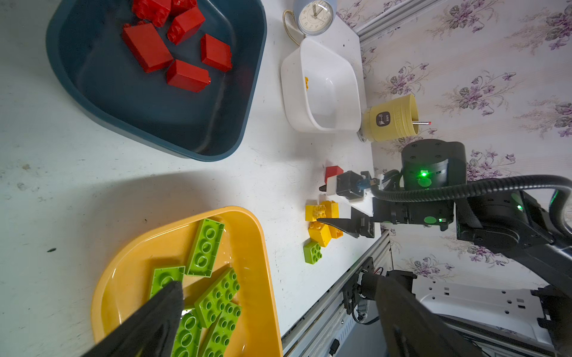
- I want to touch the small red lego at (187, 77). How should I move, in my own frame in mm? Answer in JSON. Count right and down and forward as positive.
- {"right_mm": -108, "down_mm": -79, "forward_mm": 200}
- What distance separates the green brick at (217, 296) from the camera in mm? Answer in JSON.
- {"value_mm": 253}
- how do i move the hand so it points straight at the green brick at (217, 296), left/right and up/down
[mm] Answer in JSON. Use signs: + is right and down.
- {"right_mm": -79, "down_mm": 153}
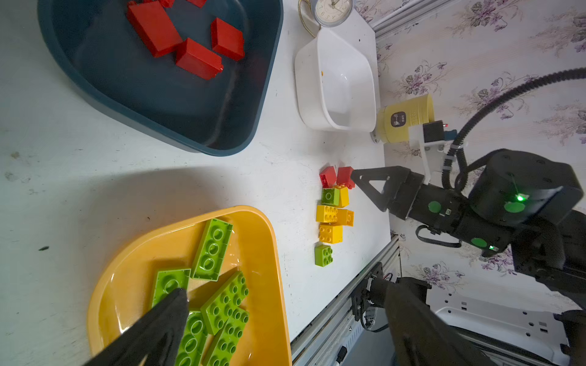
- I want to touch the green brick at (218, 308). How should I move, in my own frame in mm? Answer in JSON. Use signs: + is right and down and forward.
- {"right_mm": -77, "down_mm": 135, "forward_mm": 86}
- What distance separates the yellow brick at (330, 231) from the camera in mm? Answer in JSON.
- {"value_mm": 411}
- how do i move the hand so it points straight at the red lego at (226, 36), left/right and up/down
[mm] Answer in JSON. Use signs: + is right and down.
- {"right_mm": -76, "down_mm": -124}
